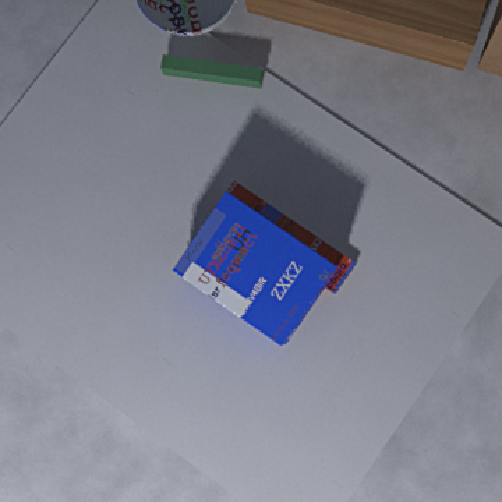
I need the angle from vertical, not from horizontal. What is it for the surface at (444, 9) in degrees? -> 90 deg.
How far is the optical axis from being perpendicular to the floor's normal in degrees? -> 79 deg.
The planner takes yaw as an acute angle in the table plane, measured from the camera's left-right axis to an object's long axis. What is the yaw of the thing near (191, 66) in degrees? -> 9 deg.
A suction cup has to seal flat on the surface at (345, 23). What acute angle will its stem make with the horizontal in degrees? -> 0 deg.
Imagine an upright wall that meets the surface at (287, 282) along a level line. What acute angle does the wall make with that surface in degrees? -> 81 deg.
